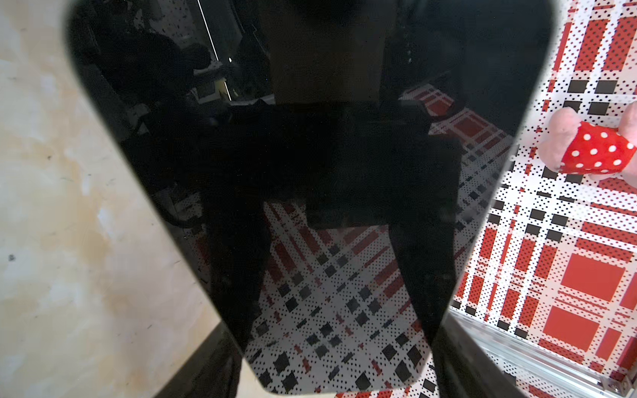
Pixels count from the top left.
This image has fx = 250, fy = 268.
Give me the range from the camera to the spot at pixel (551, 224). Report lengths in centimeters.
45.4 centimeters.
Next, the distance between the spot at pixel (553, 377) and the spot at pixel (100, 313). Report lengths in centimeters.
That's roughly 73.7 centimeters.
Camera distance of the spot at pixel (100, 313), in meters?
Roughly 0.140 meters from the viewpoint.
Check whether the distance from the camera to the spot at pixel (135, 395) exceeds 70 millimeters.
Yes.
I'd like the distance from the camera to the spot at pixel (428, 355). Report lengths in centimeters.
It's about 9.3 centimeters away.
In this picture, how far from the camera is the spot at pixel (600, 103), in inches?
Maybe 14.7 inches.
